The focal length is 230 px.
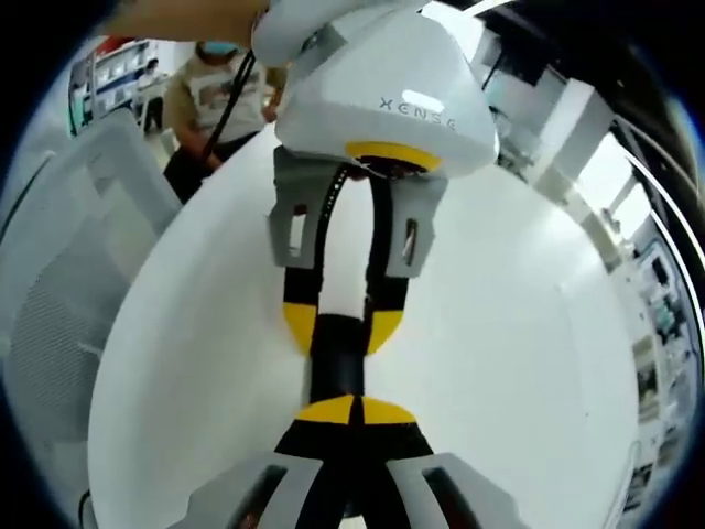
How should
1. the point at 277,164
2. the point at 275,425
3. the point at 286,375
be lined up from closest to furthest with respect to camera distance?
1. the point at 277,164
2. the point at 275,425
3. the point at 286,375

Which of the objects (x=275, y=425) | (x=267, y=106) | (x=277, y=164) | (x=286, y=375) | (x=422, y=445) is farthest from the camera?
(x=267, y=106)

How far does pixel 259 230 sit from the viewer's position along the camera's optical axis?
21.9cm

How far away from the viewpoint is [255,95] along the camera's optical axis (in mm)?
660

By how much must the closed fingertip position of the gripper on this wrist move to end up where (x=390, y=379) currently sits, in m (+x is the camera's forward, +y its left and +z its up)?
(0.042, -0.018, -0.020)

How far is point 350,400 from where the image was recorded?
0.102 m

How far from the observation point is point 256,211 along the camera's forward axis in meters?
0.233

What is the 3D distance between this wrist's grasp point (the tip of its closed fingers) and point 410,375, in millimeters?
62

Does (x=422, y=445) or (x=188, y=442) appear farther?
(x=188, y=442)

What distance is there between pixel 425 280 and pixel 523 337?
0.148m

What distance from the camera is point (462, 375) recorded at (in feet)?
0.600

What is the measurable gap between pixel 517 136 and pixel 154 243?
3199 mm

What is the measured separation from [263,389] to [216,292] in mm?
91

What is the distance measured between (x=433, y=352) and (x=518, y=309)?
0.500 ft

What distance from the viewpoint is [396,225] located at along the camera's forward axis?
0.398ft

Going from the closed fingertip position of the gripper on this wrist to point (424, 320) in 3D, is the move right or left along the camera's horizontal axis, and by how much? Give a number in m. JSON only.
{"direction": "right", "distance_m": 0.054}

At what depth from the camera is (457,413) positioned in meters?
0.162

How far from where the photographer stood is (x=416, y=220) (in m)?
0.121

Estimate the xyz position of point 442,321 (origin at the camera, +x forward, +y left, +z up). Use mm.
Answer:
(209, -84, -36)

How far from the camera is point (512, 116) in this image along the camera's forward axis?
6.333 feet

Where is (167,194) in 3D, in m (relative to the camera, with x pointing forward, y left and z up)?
(0.199, 0.223, 0.106)

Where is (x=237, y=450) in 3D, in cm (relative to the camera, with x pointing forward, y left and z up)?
(11.6, 8.1, -11.6)

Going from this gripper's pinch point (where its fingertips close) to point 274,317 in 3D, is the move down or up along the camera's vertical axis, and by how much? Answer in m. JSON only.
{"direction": "up", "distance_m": 0.028}

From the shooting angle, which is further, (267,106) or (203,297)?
(267,106)

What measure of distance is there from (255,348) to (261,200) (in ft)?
0.561

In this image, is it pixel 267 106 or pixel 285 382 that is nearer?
pixel 285 382

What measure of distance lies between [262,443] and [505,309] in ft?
0.921
